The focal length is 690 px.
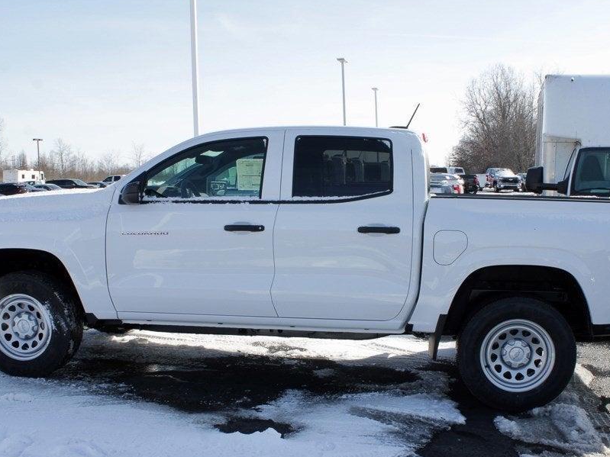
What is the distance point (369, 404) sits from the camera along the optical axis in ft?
17.1

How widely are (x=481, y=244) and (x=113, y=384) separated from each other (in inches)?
124

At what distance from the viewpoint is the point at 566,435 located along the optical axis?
4.66 metres

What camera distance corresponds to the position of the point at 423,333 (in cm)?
518

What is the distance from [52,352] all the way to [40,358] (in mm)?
121

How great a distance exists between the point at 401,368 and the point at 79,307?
288 centimetres

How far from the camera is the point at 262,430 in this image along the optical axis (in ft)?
15.2

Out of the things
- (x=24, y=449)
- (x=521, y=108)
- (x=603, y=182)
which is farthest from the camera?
(x=521, y=108)

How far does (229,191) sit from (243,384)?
5.25ft

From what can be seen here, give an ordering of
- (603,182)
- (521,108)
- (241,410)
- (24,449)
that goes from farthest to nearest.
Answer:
(521,108) > (603,182) > (241,410) > (24,449)

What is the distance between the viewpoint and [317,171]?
5398 millimetres

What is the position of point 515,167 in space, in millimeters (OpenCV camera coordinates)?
(20903, -6061, 68458)

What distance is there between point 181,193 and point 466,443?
2.88 meters

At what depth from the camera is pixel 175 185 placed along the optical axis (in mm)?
5610

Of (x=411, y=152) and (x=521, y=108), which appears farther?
(x=521, y=108)

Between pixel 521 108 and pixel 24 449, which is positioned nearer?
pixel 24 449

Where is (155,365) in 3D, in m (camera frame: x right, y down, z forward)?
(-1.36, 1.25, 6.31)

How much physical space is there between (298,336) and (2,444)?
217cm

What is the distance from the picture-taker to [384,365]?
252 inches

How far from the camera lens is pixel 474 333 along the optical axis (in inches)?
198

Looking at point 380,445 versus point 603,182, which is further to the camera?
point 603,182

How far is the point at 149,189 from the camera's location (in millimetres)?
5628

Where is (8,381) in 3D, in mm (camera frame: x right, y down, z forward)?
(-2404, 1247, 5681)
